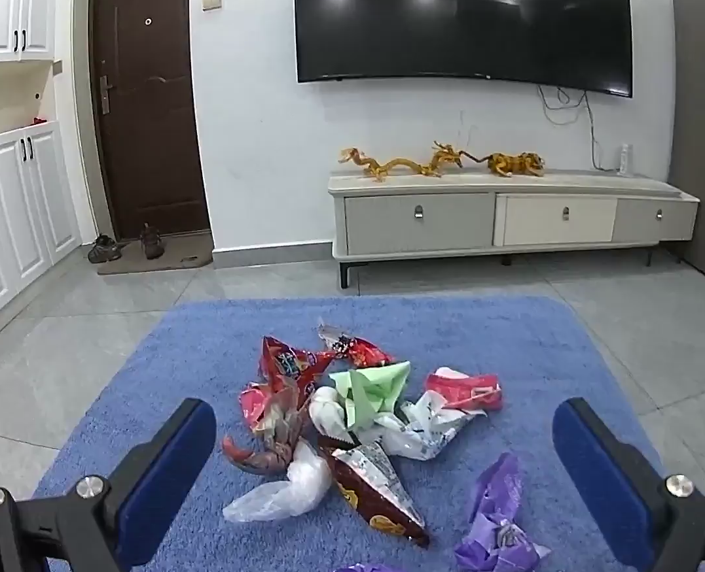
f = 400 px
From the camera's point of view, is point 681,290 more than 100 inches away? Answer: No
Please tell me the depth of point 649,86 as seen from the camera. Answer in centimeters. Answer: Point 649,86 sits about 146.5 centimeters away.
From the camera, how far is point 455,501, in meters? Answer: Looks like 0.270 meters.
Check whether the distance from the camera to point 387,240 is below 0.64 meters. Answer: No
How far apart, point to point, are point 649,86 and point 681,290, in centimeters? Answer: About 107.6 centimeters, straight-line.
